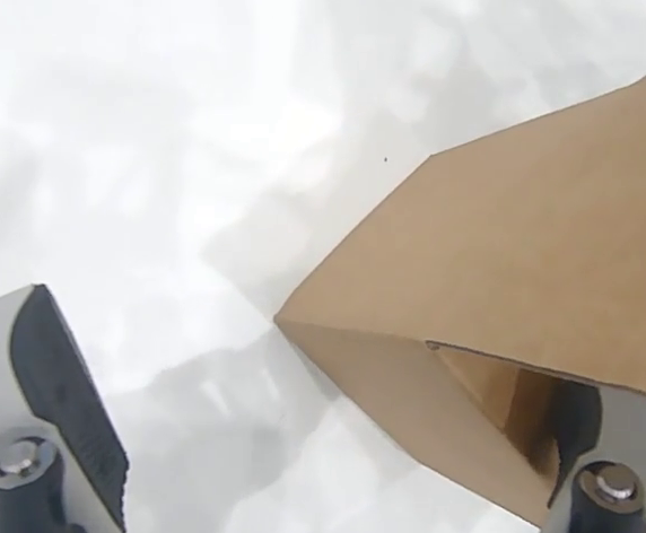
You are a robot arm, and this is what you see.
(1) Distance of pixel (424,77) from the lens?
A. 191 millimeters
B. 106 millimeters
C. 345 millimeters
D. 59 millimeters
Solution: A. 191 millimeters
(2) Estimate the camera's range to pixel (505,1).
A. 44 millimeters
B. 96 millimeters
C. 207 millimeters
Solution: C. 207 millimeters
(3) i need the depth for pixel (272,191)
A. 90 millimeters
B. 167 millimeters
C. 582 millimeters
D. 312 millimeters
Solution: B. 167 millimeters
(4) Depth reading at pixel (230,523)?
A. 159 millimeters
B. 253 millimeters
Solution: A. 159 millimeters
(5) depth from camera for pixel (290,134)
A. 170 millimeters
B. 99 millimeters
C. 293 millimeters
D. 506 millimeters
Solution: A. 170 millimeters
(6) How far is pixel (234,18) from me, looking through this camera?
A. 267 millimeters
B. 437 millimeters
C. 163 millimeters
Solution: C. 163 millimeters
